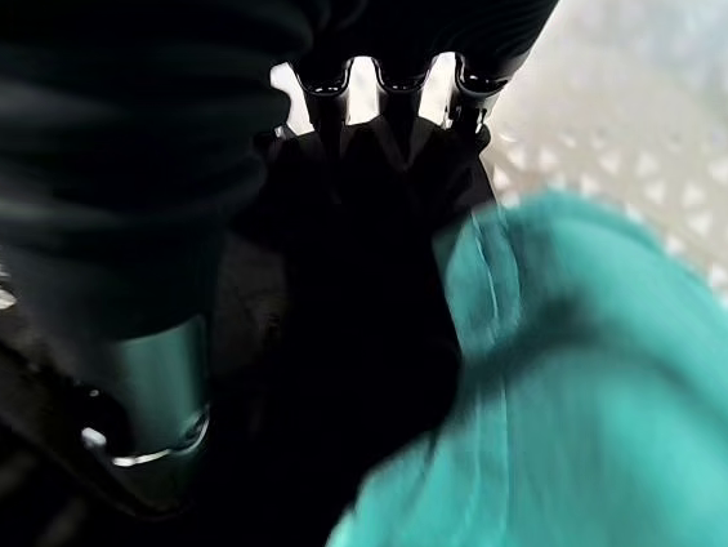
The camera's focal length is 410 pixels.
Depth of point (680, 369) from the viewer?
92 mm.
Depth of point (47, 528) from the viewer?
81 mm.
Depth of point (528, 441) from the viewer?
88 mm.
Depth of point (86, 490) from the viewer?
86 mm.
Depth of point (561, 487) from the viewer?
84 mm.
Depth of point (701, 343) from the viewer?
95 mm.
